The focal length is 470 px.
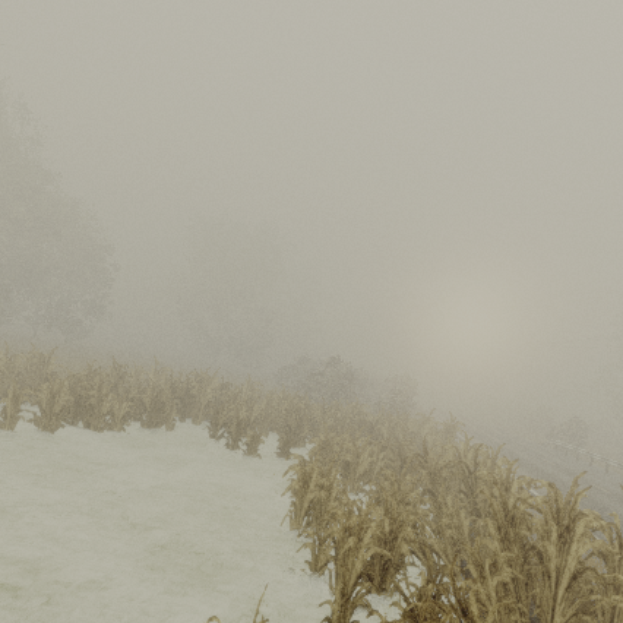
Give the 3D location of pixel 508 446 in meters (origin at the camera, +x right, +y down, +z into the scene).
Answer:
(11.96, 8.35, 27.45)

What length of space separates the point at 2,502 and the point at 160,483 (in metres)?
3.56

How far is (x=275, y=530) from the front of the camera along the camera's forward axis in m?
9.59

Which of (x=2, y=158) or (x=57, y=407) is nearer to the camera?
(x=57, y=407)

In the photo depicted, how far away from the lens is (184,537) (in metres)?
8.37

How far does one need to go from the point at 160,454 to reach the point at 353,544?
922 cm

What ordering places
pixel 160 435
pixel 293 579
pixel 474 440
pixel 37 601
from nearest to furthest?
pixel 37 601
pixel 293 579
pixel 160 435
pixel 474 440

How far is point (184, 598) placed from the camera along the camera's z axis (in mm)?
6282

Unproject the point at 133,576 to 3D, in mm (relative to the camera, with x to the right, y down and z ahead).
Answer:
(-2684, 4027, 6630)

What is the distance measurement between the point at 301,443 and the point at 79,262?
2915 cm

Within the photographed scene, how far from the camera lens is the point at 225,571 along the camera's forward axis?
7.34 meters

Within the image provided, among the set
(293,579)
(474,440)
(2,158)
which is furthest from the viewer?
(2,158)

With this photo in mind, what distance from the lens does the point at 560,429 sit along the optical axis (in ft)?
113

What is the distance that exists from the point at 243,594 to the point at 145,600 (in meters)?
1.45

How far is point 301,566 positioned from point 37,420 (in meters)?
8.42

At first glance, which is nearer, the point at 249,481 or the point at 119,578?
the point at 119,578

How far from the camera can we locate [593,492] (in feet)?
53.8

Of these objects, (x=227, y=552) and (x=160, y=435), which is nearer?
(x=227, y=552)

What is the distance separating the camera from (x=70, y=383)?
14.1m

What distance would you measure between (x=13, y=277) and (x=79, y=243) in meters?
8.96
